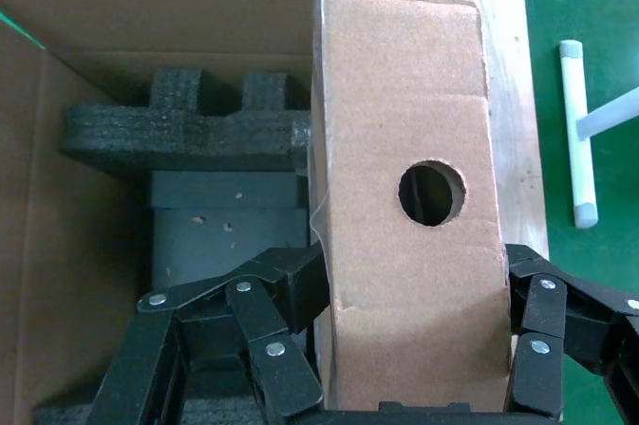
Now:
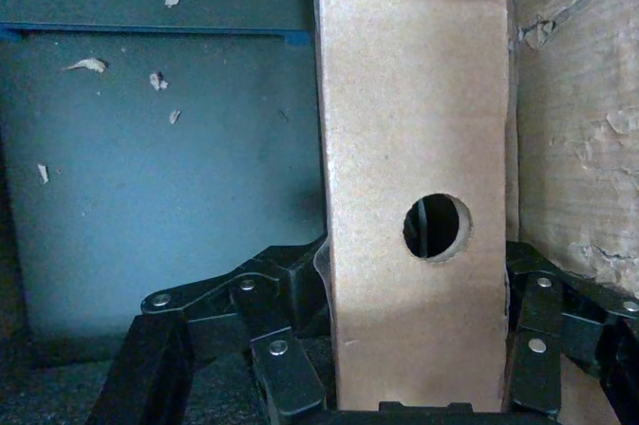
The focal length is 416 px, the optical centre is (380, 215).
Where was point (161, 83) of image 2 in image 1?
[229, 228]
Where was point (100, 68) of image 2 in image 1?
[201, 222]
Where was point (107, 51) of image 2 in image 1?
[206, 213]
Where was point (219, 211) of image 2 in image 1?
hidden
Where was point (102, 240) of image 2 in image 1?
hidden
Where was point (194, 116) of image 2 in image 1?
[243, 245]
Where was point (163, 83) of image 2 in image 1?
[230, 229]
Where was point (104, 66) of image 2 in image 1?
[203, 221]
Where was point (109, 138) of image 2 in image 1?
[200, 255]
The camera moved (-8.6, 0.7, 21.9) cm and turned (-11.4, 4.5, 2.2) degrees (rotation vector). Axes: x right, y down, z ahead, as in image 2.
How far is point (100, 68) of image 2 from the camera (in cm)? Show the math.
In image 1: (201, 222)
Lens distortion: small
Without the rotation = (201, 222) rotated by (11.4, -4.5, -2.2) degrees = (156, 145)
Shift in y = 145 - 68 = 77 px
Pixels from centre = 145 - 215 = -70 px
Depth = (focal length × move down - pixels from centre × move ahead) / shift = (416 × 0.7 - (-70) × 21.9) / 77 = (291.2 - (-1533)) / 77 = 1824.2 / 77 = 23.7 cm
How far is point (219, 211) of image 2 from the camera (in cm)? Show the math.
In image 1: hidden, so can't triangulate
Estimated depth ≈ 25.5 cm
